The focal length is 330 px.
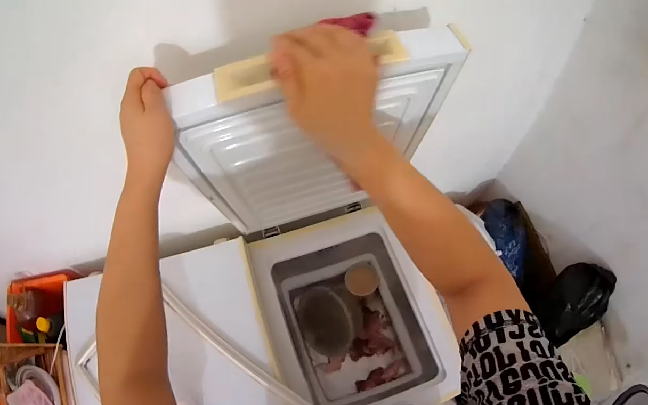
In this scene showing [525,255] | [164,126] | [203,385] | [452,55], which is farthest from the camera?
[525,255]

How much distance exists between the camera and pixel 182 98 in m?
0.308

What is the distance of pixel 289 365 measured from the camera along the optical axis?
65.9 cm

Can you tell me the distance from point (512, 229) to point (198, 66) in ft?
3.351

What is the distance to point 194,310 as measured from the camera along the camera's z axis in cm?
66.7

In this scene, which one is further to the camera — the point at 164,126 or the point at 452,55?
the point at 452,55

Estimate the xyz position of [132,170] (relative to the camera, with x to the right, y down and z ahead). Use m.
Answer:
(-0.190, -0.027, 0.285)

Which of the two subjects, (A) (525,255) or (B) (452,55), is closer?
(B) (452,55)

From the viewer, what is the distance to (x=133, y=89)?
0.285 meters

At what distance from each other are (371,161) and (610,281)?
84.0cm

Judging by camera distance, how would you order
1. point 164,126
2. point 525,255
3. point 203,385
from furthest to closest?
point 525,255 > point 203,385 > point 164,126

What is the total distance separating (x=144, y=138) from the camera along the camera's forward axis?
28.3 centimetres

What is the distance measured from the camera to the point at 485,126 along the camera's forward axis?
1007mm

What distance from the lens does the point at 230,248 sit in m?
0.747

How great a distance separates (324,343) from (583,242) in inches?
34.33

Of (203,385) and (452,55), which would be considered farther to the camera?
(203,385)

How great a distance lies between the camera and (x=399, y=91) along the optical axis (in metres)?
0.379

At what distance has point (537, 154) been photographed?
86.3 centimetres

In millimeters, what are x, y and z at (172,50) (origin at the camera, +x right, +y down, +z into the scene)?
(-208, -200, 376)

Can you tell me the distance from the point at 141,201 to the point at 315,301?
2.608ft

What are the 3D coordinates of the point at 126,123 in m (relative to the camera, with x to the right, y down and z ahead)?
(-0.200, -0.075, 0.282)

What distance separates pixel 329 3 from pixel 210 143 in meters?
0.228

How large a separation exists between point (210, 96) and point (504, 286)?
1.194 ft
